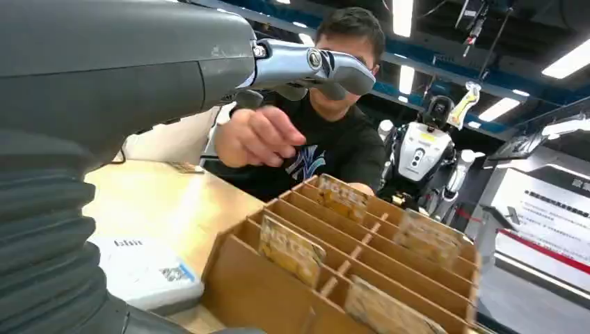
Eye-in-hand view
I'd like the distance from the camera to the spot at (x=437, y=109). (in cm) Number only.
164.8
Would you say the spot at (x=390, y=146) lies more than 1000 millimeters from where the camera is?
yes
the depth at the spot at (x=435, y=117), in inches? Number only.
64.0
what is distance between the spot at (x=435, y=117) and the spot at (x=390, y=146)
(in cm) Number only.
30.2
